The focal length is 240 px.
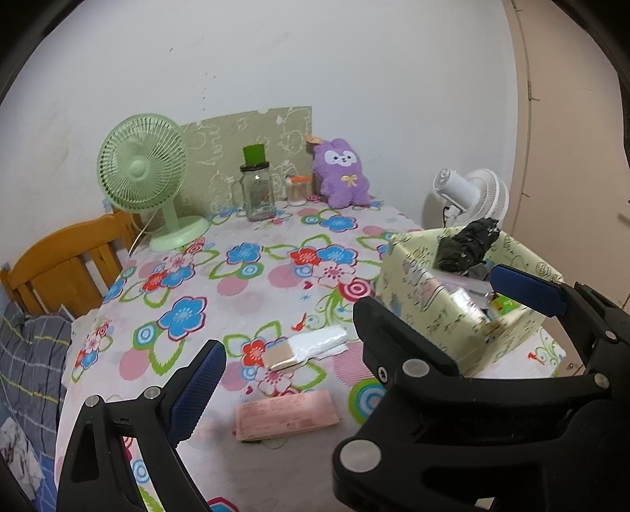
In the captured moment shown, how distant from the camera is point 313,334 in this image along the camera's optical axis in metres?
0.261

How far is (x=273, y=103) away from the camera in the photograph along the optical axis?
54.7 centimetres

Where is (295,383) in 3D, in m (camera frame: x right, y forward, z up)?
(-0.022, 0.232, -0.112)

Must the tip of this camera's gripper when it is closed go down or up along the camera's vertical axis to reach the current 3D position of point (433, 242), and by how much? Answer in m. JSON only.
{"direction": "up", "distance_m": 0.076}

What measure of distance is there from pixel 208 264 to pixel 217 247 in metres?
0.065

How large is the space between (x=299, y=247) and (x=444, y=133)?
2.504 ft

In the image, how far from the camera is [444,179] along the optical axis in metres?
0.684

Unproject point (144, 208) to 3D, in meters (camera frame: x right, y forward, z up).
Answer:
(-0.375, 0.414, 0.146)

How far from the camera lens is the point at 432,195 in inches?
34.16

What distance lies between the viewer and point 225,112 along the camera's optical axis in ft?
1.709

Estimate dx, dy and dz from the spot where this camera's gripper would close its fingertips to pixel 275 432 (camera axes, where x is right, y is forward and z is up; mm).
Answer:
(-37, 49, -104)

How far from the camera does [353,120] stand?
0.634m

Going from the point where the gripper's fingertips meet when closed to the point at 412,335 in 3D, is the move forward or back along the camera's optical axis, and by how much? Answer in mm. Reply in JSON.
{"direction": "back", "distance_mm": 57}

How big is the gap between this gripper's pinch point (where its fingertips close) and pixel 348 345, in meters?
0.150

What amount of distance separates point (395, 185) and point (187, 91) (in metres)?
0.746

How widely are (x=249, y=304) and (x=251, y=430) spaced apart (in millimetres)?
187

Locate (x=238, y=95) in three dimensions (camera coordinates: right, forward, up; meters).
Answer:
(-0.216, 0.505, 0.494)

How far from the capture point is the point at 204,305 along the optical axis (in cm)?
33.7

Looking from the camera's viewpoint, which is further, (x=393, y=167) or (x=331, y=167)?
(x=393, y=167)

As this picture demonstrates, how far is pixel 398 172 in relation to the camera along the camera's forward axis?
77.6 centimetres

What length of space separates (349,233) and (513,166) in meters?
1.184

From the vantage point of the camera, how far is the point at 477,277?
24.1cm

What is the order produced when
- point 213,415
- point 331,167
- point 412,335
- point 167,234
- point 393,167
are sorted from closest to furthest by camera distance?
point 412,335, point 213,415, point 167,234, point 331,167, point 393,167

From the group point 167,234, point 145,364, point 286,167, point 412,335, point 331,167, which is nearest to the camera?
point 412,335

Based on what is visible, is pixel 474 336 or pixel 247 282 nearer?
pixel 474 336

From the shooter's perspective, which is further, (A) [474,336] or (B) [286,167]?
(B) [286,167]

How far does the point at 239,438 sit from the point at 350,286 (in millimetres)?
255
